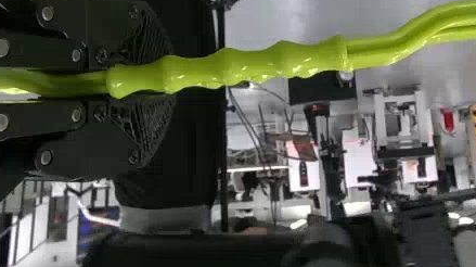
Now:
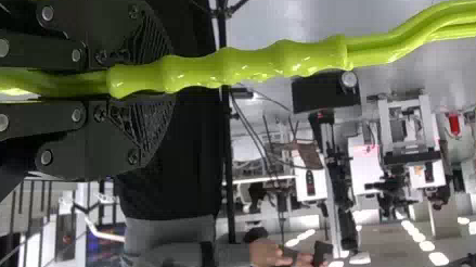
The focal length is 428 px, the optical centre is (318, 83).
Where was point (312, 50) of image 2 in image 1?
moved
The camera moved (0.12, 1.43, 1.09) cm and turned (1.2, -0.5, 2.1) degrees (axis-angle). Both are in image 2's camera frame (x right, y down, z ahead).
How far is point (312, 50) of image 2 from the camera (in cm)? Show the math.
Match in image 1: it moved, so can't triangulate
Depth ≈ 17.5 cm
